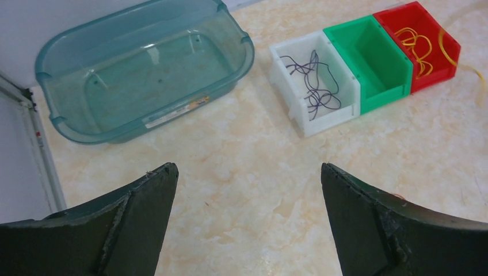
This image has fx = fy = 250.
If the teal plastic tub @ <136, 67> had to be moved to sit on the centre marker, should it go right or left?
(1) right
(2) left
1
To find the teal plastic tub @ <136, 67> in a copy of this photo flipped top-to-bottom, should you look on the right or left?
(1) left
(2) right
1
